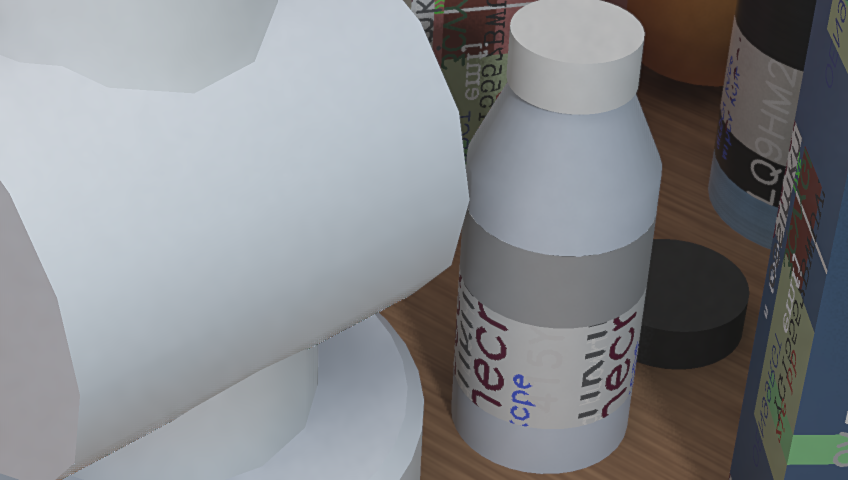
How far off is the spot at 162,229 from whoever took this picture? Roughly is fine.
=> 35 centimetres, roughly.
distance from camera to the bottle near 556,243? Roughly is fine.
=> It's about 42 centimetres away.
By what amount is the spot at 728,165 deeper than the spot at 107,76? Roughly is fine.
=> My estimate is 19 centimetres.
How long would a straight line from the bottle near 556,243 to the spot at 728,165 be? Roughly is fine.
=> I get 14 centimetres.
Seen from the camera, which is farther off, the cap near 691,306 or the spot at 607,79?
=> It would be the cap near 691,306.
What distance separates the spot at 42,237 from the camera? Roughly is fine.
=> 34 centimetres.
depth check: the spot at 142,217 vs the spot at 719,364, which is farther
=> The spot at 719,364.
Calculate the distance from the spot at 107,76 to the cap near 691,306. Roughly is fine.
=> About 20 centimetres apart.
